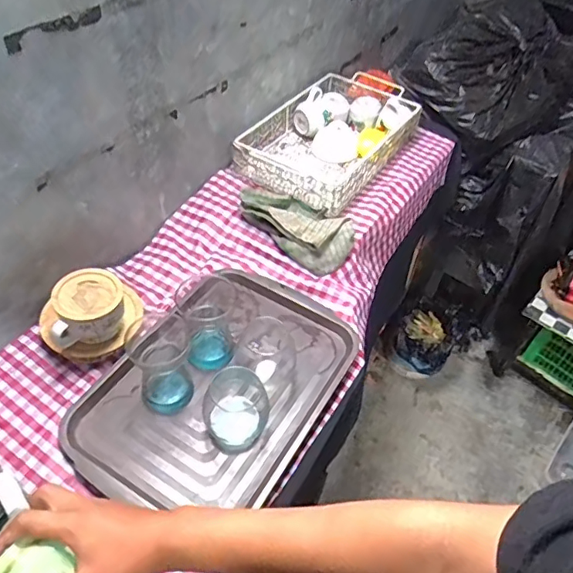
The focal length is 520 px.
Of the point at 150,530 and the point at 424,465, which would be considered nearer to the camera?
the point at 150,530

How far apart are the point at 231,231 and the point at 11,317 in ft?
1.379

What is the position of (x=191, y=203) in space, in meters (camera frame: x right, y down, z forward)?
(-0.195, -0.170, 1.064)

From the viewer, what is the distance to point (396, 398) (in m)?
1.666

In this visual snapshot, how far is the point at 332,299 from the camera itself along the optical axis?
92.3 centimetres

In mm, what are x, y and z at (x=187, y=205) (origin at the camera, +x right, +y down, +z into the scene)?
(-203, -167, 1064)

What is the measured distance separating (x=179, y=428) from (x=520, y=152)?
106.1cm

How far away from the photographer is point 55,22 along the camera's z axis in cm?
65.6

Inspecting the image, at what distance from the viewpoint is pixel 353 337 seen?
2.909ft

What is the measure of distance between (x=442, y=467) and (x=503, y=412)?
0.334 meters

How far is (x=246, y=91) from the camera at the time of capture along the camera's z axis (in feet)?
3.575

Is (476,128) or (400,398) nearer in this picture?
(476,128)

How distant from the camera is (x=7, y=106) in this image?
653mm

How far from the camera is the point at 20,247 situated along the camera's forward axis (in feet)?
2.504

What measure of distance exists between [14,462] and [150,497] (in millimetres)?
197

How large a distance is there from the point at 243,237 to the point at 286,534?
69.3 centimetres

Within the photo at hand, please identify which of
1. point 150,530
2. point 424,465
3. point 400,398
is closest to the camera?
point 150,530

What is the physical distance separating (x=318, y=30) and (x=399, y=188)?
0.408m

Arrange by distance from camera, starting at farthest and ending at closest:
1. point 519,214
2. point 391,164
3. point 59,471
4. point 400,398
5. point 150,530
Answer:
point 400,398 > point 519,214 > point 391,164 > point 59,471 > point 150,530

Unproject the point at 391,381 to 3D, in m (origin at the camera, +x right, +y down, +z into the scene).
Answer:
(0.344, 0.314, 1.709)

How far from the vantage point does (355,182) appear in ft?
3.541

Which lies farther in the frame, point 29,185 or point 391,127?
point 391,127

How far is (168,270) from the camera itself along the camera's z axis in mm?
975
